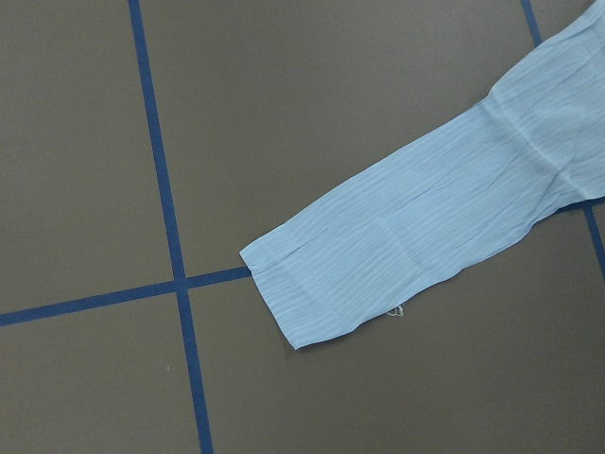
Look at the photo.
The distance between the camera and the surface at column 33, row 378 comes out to 35.6 cm.
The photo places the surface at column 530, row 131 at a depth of 44.0 cm.
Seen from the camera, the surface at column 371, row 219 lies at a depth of 40.8 cm.
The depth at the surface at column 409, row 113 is 43.2 cm.
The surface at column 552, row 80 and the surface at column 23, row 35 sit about 51.8 cm from each other.
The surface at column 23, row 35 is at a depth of 40.1 cm.
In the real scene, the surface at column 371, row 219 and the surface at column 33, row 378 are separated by 31.5 cm, point to point.
